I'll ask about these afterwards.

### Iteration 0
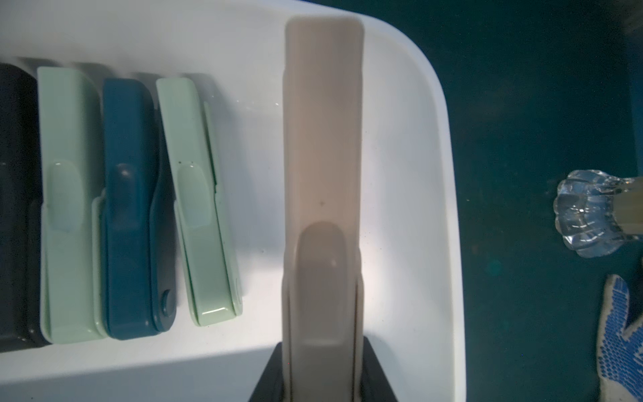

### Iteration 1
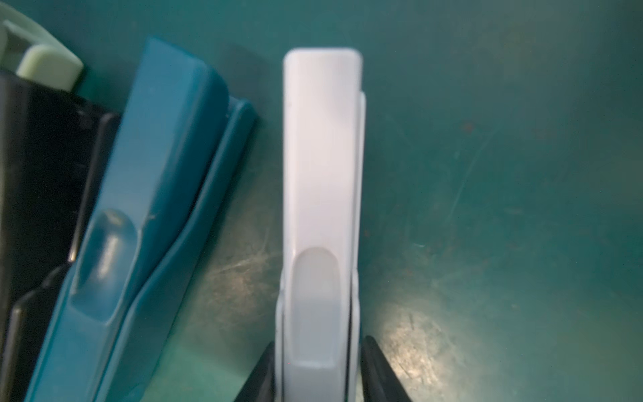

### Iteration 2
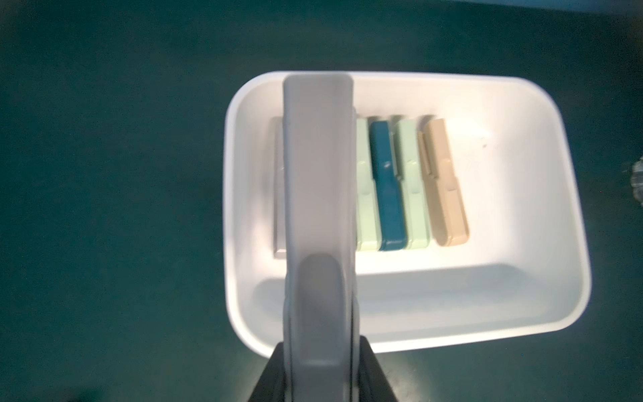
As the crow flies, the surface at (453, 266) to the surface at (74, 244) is 0.434m.
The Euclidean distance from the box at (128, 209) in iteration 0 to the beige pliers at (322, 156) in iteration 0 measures 0.119m.
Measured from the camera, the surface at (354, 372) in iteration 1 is 0.075m away.
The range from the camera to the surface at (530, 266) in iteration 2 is 0.263m.
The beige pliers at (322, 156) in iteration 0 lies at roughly 0.060m from the camera.
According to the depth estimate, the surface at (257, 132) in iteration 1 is 0.092m from the camera.
